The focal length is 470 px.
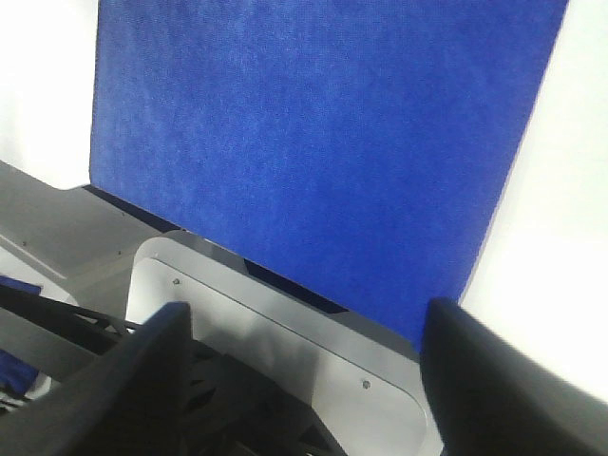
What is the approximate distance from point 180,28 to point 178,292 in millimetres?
403

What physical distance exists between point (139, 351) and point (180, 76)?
309 mm

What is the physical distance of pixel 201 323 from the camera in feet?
2.141

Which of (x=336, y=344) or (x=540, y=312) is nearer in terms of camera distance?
(x=540, y=312)

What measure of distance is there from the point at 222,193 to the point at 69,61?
0.190 metres

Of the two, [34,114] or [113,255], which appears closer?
[34,114]

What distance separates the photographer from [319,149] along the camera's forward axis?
327 mm

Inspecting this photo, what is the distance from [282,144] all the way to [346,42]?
81 mm

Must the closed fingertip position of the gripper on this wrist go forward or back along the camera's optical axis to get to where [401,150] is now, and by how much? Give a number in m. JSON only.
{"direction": "forward", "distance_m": 0.184}

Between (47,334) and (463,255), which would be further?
(47,334)

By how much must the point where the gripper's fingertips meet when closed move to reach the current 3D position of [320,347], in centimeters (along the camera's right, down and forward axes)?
(2.0, 13.2, 45.1)

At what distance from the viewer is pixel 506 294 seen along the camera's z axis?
297mm

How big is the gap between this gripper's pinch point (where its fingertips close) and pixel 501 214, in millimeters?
208

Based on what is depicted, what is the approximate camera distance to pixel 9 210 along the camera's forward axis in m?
1.199

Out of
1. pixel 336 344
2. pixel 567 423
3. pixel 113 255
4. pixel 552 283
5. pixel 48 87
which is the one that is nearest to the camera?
pixel 567 423

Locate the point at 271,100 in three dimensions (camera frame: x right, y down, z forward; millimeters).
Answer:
(-23, -78, 334)

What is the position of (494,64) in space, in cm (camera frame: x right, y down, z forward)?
(10.8, -8.4, 27.1)

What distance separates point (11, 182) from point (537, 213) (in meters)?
1.395

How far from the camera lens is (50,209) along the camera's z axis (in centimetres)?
125.7

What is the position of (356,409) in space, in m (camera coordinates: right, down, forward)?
(0.062, 0.234, 0.564)

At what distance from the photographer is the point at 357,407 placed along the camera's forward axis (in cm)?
56.3

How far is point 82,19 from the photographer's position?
0.402 meters

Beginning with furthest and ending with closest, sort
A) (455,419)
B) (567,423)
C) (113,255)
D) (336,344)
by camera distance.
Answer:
(113,255) > (336,344) > (455,419) > (567,423)

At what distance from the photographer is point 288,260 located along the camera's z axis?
357 millimetres

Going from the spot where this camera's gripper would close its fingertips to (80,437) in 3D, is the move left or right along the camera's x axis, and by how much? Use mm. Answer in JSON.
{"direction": "left", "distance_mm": 30}

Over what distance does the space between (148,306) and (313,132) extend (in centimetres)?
47.1

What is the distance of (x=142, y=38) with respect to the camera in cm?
37.0
